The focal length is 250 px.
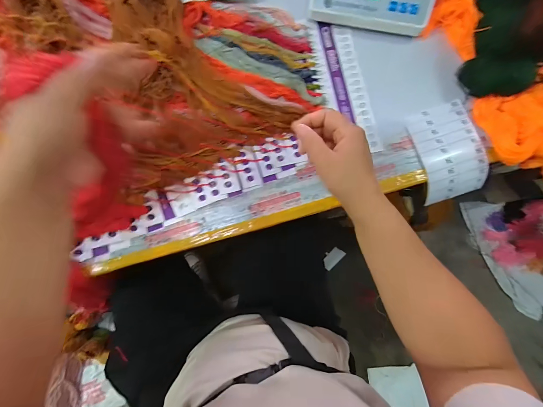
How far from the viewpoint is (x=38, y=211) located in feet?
0.663

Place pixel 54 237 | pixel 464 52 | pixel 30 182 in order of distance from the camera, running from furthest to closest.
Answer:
pixel 464 52, pixel 54 237, pixel 30 182

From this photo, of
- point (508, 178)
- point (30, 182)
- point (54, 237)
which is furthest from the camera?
point (508, 178)

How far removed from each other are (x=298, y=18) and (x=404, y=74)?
0.655 feet

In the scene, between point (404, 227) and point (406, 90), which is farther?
point (406, 90)

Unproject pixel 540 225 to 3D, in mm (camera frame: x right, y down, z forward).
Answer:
(967, 80, 903)

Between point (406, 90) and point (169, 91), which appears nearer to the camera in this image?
point (169, 91)

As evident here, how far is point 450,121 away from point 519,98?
9.8cm

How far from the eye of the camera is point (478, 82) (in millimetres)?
391

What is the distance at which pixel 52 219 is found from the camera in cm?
21.3

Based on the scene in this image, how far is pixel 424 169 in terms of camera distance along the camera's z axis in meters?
0.392

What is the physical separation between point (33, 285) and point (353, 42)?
1.729 ft

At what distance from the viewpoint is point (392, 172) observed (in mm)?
405

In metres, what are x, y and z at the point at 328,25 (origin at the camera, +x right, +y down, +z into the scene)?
(0.097, -0.304, 0.429)

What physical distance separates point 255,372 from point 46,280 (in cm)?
25.2

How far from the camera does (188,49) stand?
36.3 cm

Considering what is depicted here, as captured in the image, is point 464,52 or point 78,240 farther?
point 464,52

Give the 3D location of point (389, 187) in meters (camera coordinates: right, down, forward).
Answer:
(0.190, -0.026, 0.405)

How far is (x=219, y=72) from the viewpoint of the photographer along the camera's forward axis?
14.57 inches

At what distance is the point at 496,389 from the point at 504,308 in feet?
3.409

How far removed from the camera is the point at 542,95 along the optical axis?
1.189ft

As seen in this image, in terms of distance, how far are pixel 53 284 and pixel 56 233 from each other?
0.053 metres

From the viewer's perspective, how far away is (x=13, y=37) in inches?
13.04
